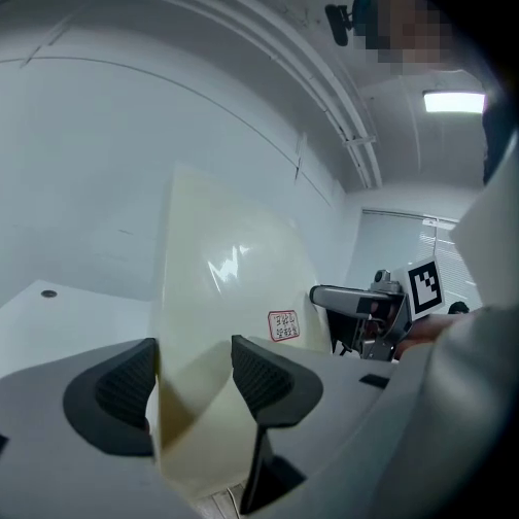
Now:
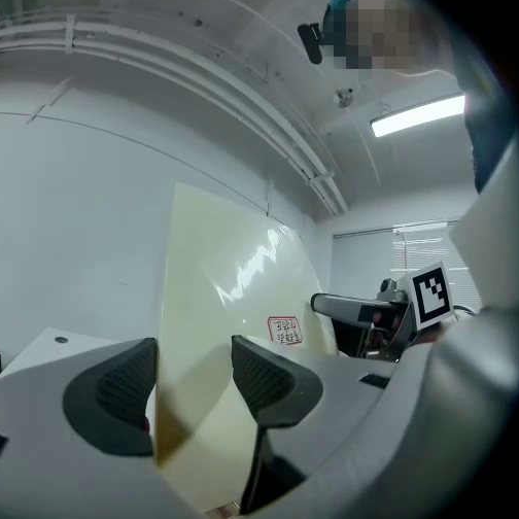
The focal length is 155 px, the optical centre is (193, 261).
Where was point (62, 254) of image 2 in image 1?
[56, 199]
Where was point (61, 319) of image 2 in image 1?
[56, 272]
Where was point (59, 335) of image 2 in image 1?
[47, 288]
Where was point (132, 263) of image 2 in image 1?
[136, 208]
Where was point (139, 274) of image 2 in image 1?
[144, 221]
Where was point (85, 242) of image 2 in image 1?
[82, 183]
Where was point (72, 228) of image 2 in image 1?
[68, 168]
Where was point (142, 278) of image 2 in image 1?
[147, 226]
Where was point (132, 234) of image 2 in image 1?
[137, 174]
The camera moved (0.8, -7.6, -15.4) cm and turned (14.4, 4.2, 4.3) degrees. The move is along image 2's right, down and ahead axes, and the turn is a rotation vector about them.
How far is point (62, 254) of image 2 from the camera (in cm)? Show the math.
Match in image 1: (56, 199)
Lens distortion: too large to triangulate
Depth: about 81.2 cm
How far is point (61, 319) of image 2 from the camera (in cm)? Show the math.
Match in image 1: (56, 272)
Lens distortion: too large to triangulate
Depth: about 78.6 cm
